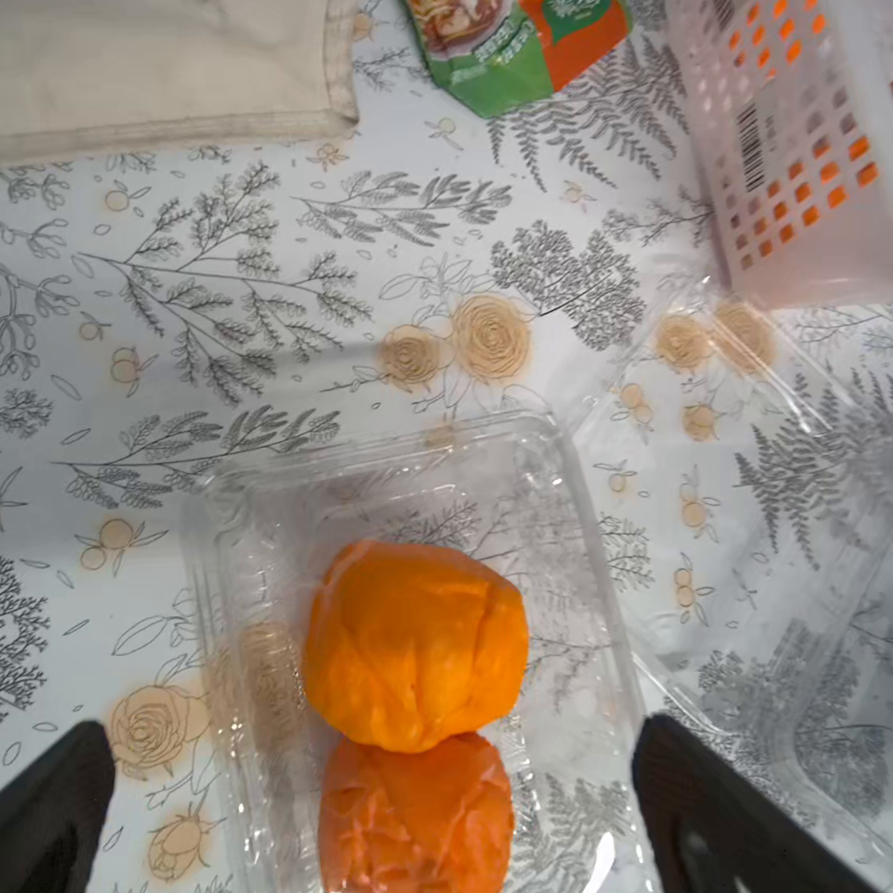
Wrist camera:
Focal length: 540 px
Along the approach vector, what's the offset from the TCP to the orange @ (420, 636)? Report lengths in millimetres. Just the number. 60
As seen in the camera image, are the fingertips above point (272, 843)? yes
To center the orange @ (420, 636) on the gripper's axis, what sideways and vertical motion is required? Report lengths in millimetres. right 16; down 38
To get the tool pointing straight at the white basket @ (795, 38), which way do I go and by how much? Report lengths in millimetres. right 172; up 123
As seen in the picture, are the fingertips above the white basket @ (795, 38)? no
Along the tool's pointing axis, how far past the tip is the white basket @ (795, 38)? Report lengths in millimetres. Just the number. 199
